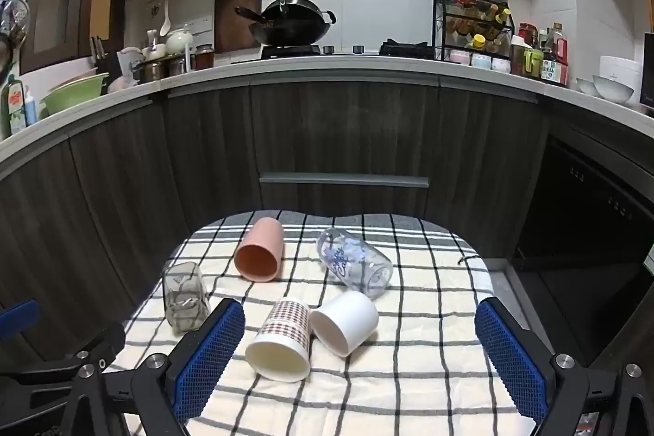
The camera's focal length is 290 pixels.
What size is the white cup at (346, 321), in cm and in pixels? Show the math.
True size ~ 6.4 cm
Edges: (328, 301), (364, 341)
Size in the image = sqrt((364 - 328)**2 + (341 - 301)**2) = 54 px
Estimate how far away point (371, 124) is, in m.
0.865
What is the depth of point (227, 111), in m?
0.840
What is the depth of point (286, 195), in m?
0.998
